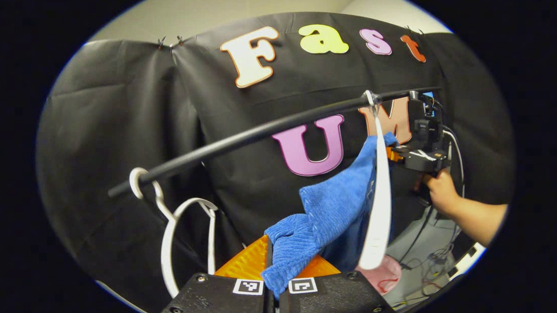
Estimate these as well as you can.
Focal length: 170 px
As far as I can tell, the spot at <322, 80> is 58.2 cm from the camera.
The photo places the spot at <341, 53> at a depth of 54.2 cm.
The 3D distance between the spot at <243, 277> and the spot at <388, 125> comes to 82.4 cm.
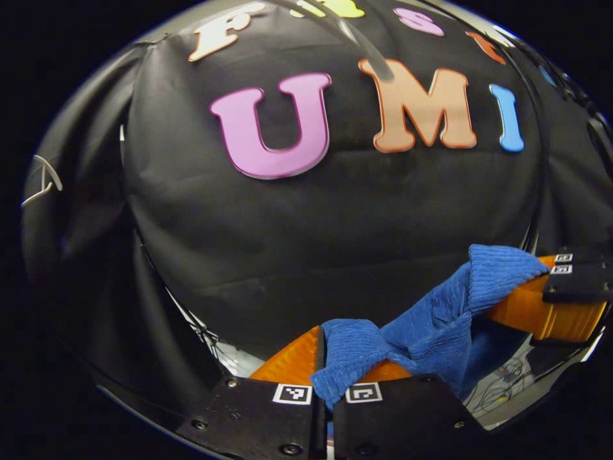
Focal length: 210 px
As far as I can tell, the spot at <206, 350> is 66.8 cm from the camera.
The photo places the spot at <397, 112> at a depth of 38.5 cm.
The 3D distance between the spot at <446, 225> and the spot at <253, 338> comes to 79.5 cm.
